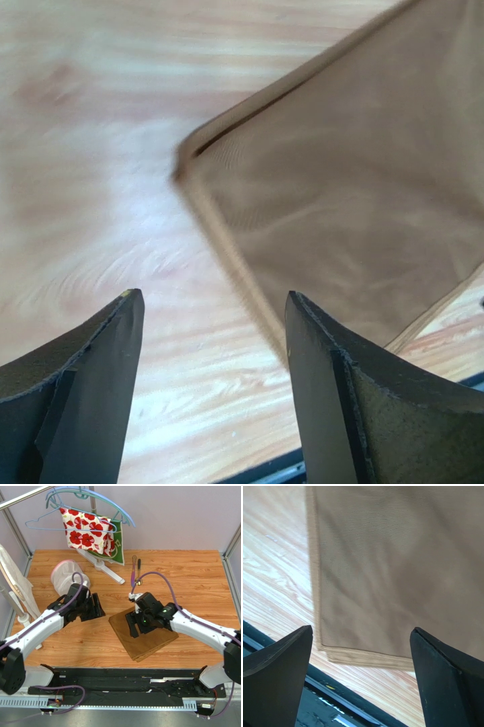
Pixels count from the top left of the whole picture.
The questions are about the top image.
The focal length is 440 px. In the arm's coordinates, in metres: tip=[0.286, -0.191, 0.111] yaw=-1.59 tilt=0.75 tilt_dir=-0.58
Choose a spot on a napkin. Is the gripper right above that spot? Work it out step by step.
Napkin: at (365, 201)
Spot straight below the gripper: (131, 236)
Offset right in the image ≈ 0.170 m
Offset up in the image ≈ 0.008 m
Image right, in the arm's axes = (cos(yaw), sin(yaw)) = (cos(-1.59), sin(-1.59)) = (-0.019, -1.000)
Image up, in the arm's axes = (-sin(yaw), cos(yaw)) = (1.000, -0.019)
Move = offset right × image right + offset up × image up = 0.170 × (-0.019, -1.000) + 0.008 × (1.000, -0.019) = (0.005, -0.170) m
New position = tip + move = (0.286, -0.191) + (0.005, -0.170) = (0.291, -0.361) m
Length of the move = √(0.005² + (-0.170)²) = 0.170 m
Lined up (within 0.02 m)? 0.170 ≥ 0.02, so no
